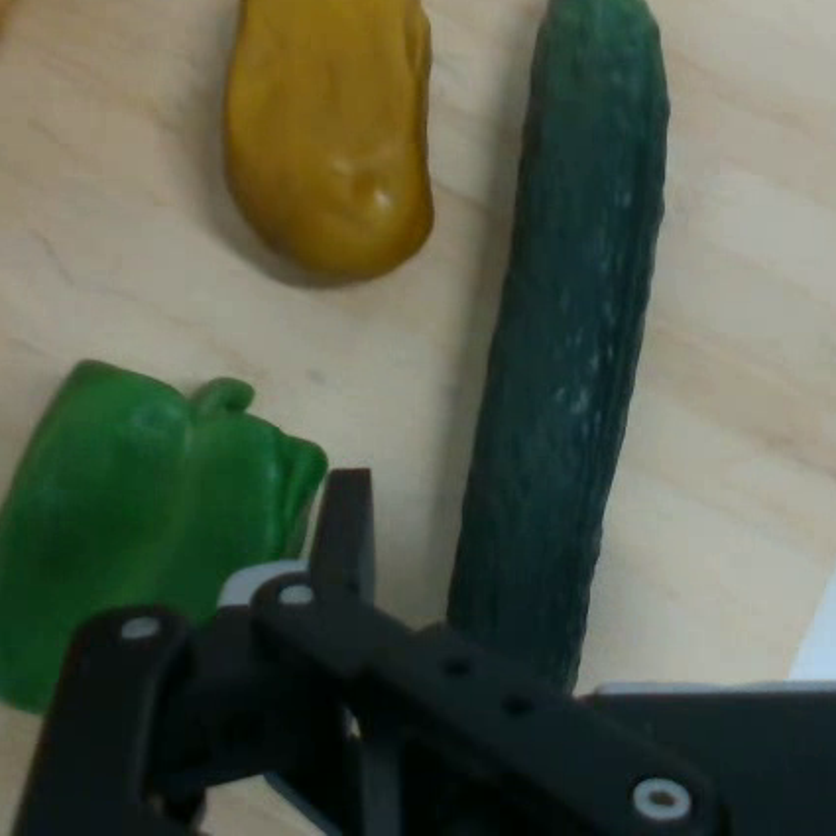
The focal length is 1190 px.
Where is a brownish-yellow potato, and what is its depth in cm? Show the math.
Position in the image: (329, 111)
Opposite edges: (226, 111), (428, 107)
Apparent size = √((428 - 226)² + (111 - 107)²) = 202 px
True size ≈ 5.1 cm
Depth = focal length · true size / apparent size = 1190 · 5.1 / 202 = 30.0 cm
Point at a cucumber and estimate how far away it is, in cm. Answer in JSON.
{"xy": [565, 345], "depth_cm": 29.1}
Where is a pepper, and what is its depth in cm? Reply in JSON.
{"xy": [124, 522], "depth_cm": 24.7}
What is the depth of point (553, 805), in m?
0.10
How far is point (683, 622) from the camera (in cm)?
31.3
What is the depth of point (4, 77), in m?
0.34
